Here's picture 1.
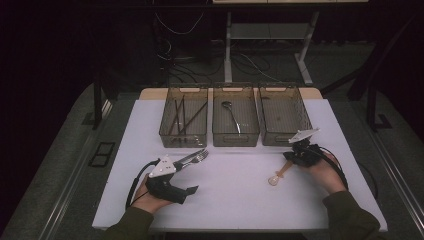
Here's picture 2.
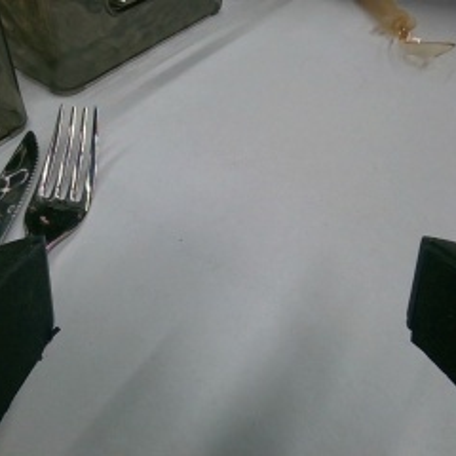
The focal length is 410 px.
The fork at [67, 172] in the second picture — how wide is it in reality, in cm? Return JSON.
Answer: {"value_cm": 2.3}
